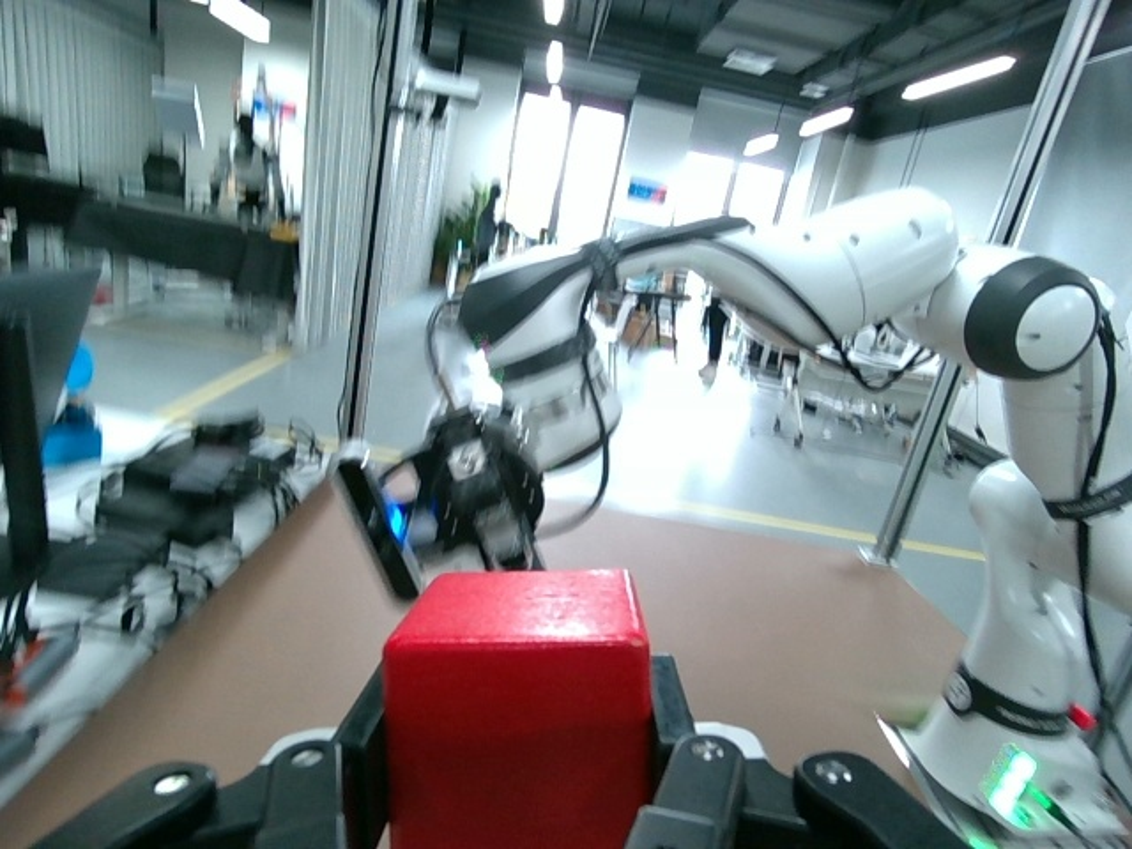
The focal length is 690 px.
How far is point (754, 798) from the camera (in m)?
0.106
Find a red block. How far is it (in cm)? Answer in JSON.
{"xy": [517, 671], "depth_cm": 13.0}
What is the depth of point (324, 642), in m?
0.879
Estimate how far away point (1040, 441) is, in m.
0.659
